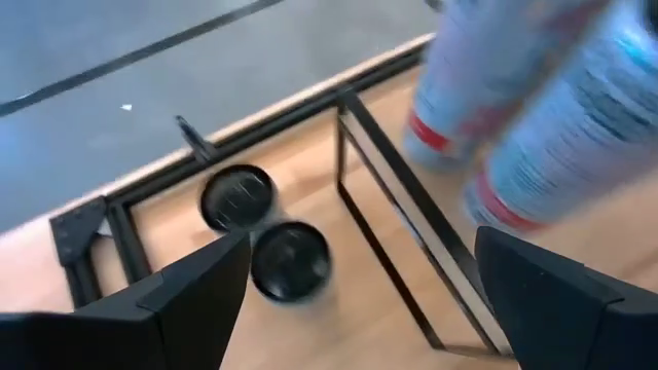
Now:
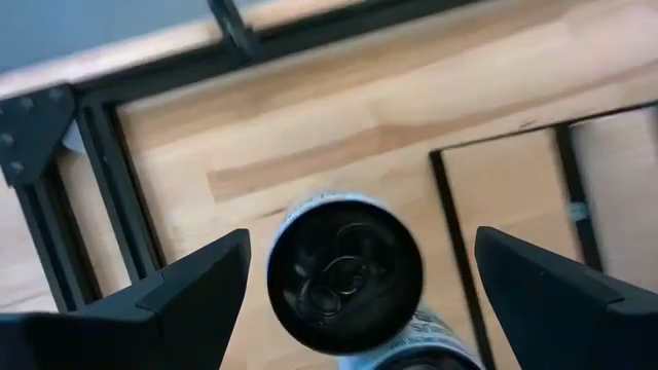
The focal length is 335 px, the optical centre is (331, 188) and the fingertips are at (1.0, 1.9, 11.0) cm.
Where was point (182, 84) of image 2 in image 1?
[171, 184]
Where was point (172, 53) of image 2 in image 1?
[164, 166]
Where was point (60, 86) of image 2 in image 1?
[97, 198]
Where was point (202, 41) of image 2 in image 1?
[182, 156]
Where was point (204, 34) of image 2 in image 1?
[183, 152]
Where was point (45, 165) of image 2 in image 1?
[84, 249]
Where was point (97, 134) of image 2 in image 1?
[119, 222]
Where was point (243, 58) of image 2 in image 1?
[205, 161]
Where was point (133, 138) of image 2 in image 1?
[141, 222]
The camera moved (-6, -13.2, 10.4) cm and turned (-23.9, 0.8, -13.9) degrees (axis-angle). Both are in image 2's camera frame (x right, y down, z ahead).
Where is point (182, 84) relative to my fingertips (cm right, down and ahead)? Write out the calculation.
Match in image 1: (171, 184)
Lens distortion: small
With the camera's turn undone = (171, 184) rotated by (23.9, -0.8, 13.9) degrees = (169, -11)
Parallax in y = -11 - 84 = -95 px
Pixels from centre = -11 - 188 = -199 px
Depth = (focal length × move down - pixels from centre × move ahead) / parallax = (335 × (-13.2) - (-199) × 10.4) / (-95) = (-4422 - (-2069.6)) / (-95) = -2352.4 / (-95) = 24.8 cm
Right of the camera = (x - centre x) × depth / focal length = (182 - 331) × 24.8 / 335 = -11.0 cm
Down from the camera = (y - centre y) × depth / focal length = (84 - 188) × 24.8 / 335 = -7.7 cm
From the fingertips = (right, down, depth) - fingertips = (-11.0, -7.7, 24.8) - (1.0, 1.9, 11.0) = (-12.0, -9.6, 13.8) cm
Between the fingers? no
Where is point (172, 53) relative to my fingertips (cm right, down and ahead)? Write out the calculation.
Match in image 1: (164, 166)
Lens distortion: small
With the camera's turn undone = (164, 166) rotated by (23.9, -0.8, 13.9) degrees = (162, -37)
Parallax in y = -37 - 53 = -90 px
Pixels from centre = -37 - 188 = -225 px
Depth = (focal length × move down - pixels from centre × move ahead) / parallax = (335 × (-13.2) - (-225) × 10.4) / (-90) = (-4422 - (-2340)) / (-90) = -2082 / (-90) = 23.1 cm
Right of the camera ≈ -11.1 cm
Down from the camera ≈ -9.4 cm
From the fingertips = (right, down, depth) - fingertips = (-11.1, -9.4, 23.1) - (1.0, 1.9, 11.0) = (-12.1, -11.3, 12.1) cm
Between the fingers? no
